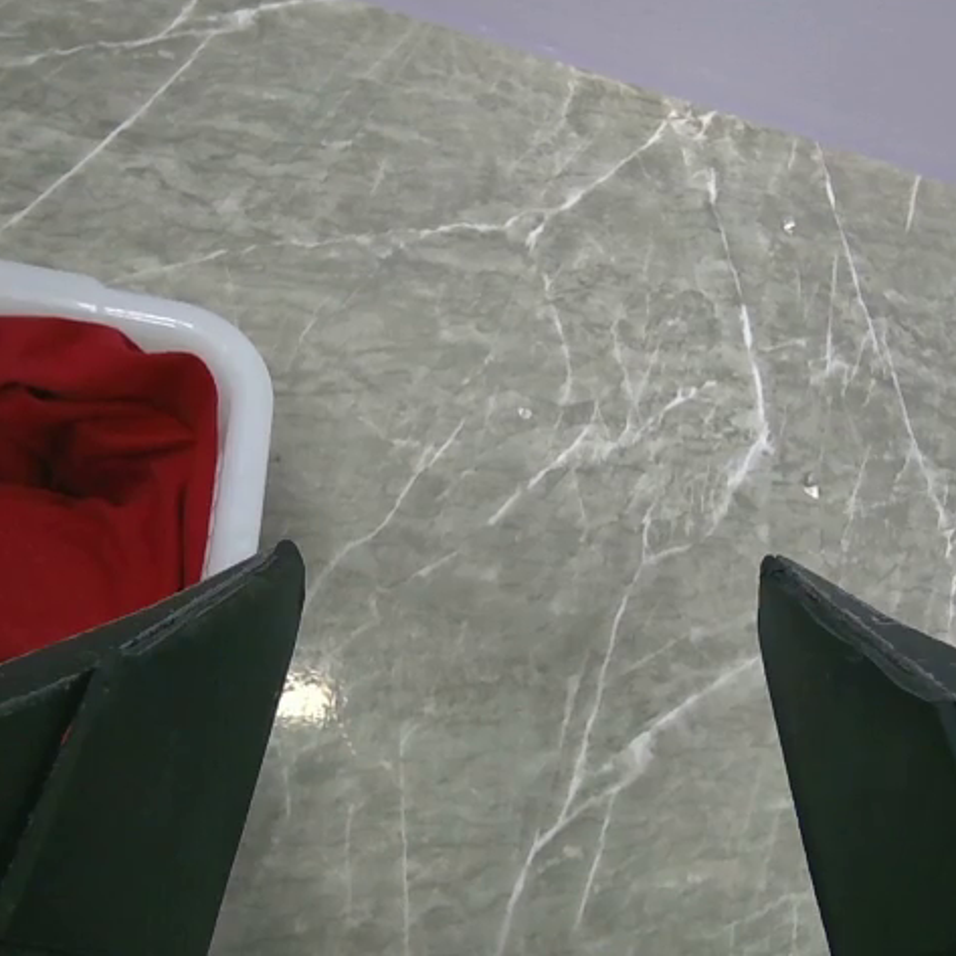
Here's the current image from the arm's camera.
### How close are the fingertips to the cloth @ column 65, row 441, distance-wise (mm)?
205 mm

